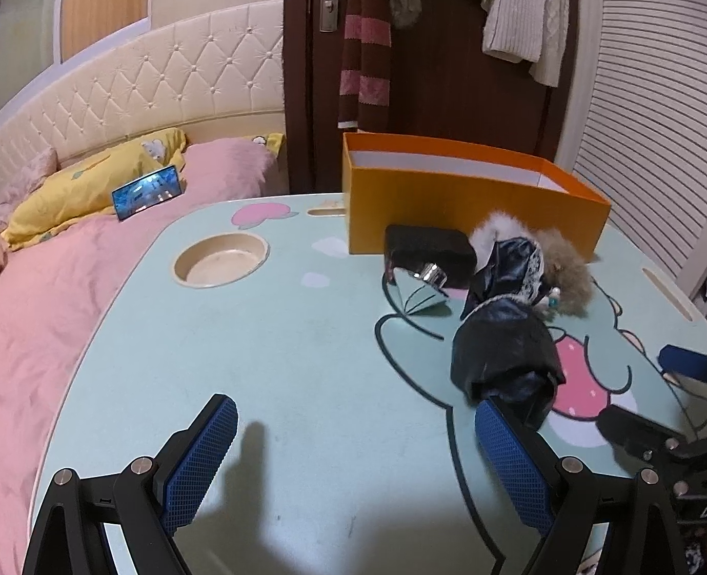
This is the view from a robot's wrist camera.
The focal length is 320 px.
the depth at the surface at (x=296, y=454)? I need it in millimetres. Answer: Close to 113 mm.
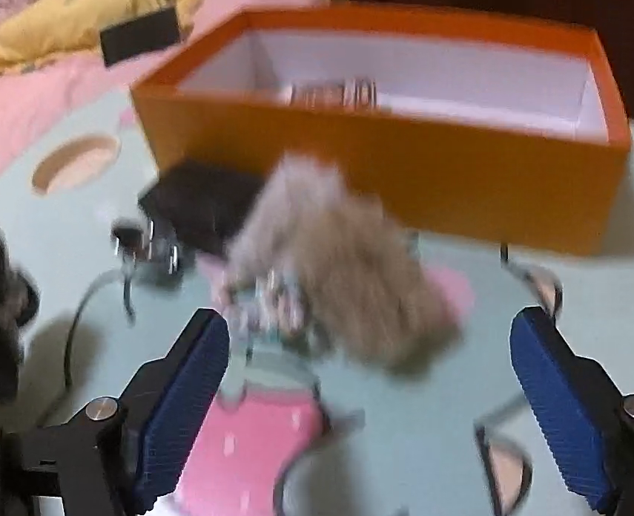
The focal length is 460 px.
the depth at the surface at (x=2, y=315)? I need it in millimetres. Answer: Close to 148 mm.
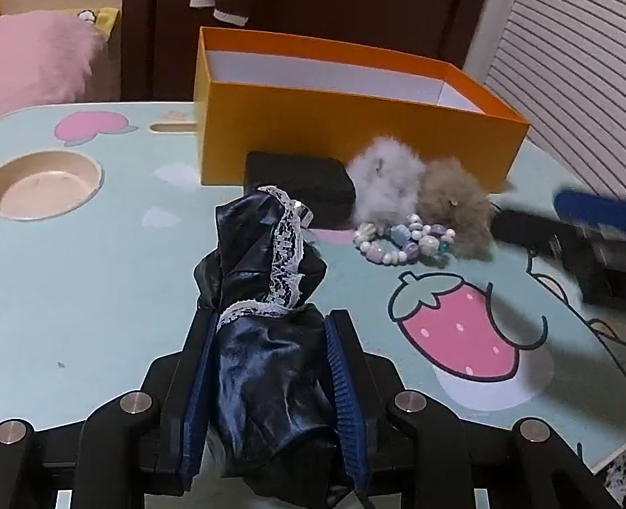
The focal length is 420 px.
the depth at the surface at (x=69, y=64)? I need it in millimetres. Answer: Close to 537 mm.
